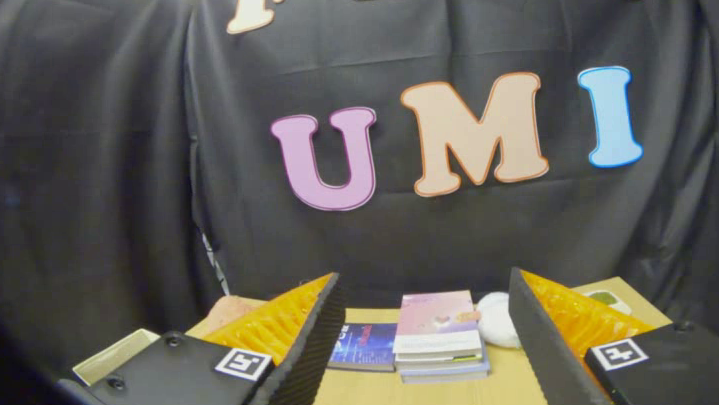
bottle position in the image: not in frame
